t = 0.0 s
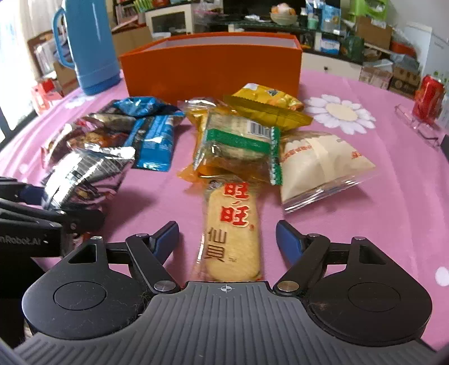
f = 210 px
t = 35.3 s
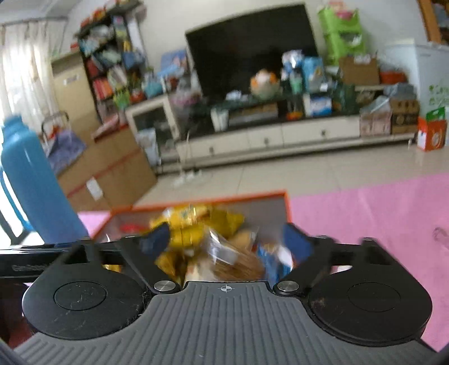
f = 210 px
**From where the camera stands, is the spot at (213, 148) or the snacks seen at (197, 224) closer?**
The snacks seen at (197, 224) is nearer the lens.

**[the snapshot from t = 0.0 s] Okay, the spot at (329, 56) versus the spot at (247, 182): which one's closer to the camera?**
The spot at (247, 182), it seems.

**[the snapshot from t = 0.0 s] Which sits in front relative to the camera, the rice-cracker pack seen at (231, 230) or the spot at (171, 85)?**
the rice-cracker pack seen at (231, 230)

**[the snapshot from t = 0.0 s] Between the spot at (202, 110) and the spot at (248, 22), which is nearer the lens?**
The spot at (202, 110), it seems.

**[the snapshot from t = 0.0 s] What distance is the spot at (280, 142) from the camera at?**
About 0.188 m from the camera.

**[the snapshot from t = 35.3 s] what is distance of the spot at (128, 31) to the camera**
Around 1.689 m.

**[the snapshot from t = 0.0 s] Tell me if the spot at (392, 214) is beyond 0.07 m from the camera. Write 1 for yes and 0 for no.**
1

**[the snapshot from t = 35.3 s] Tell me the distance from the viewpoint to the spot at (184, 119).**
I'd estimate 1.667 m.

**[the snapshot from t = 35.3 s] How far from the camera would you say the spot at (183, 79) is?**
Maybe 1.778 m.

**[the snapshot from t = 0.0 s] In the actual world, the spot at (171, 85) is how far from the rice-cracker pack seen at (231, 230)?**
Just about 0.255 m.

